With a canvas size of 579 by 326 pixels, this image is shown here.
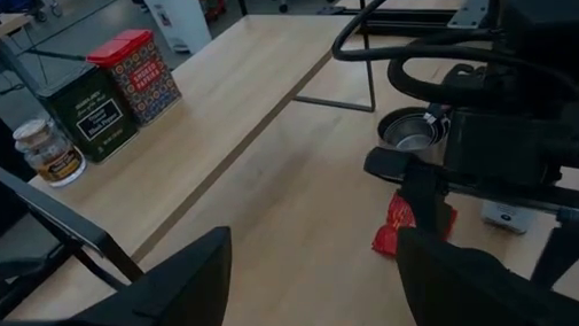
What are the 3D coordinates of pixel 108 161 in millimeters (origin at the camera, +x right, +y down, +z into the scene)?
(-183, -2, 370)

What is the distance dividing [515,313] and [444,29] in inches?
28.05

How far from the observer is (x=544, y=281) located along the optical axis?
22.4 centimetres

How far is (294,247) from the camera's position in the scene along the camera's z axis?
42.4 cm

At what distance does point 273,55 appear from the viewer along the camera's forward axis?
1.507ft

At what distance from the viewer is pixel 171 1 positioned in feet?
9.05

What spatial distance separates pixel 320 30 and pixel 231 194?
24.6 cm

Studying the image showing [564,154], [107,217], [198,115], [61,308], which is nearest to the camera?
[564,154]

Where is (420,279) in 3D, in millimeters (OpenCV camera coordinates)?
(32, 29, 91)

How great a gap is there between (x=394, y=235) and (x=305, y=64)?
0.21 meters

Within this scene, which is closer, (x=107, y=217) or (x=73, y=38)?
(x=107, y=217)

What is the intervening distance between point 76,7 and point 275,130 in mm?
5249

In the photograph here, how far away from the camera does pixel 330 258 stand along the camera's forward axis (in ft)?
1.32

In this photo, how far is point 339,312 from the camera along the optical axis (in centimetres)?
35.5

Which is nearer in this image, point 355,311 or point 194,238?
point 355,311

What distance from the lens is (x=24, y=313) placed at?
0.44 m

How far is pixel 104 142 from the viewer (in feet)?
1.20

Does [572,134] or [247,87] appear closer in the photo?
[572,134]

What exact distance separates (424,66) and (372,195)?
0.30 m

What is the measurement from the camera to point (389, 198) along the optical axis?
44.7 centimetres

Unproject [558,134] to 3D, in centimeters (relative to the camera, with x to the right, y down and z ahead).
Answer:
(13.2, -1.4, 18.5)

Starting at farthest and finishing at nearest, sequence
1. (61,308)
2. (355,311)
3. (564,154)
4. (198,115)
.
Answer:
(61,308) > (198,115) > (355,311) > (564,154)

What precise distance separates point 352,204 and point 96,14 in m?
4.90
